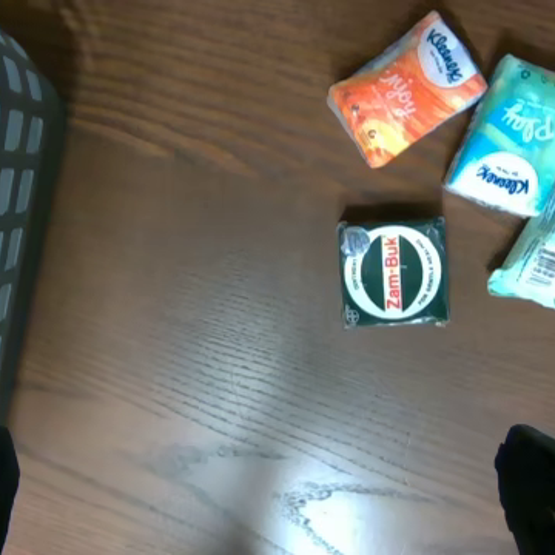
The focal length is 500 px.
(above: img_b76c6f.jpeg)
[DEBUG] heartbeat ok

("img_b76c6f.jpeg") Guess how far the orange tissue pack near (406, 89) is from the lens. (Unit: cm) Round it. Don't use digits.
Twenty-seven centimetres.
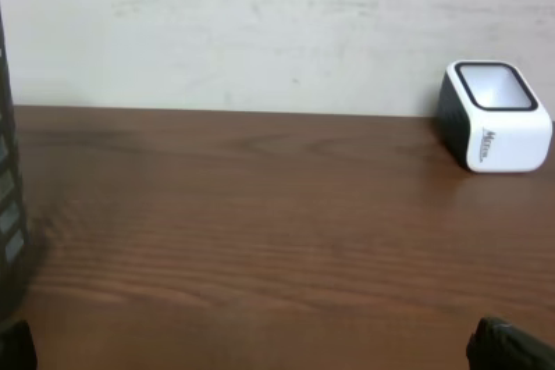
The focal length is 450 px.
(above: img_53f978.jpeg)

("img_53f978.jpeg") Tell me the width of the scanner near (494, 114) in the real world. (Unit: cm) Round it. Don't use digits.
Thirteen centimetres.
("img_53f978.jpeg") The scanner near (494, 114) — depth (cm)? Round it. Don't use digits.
Forty-six centimetres.
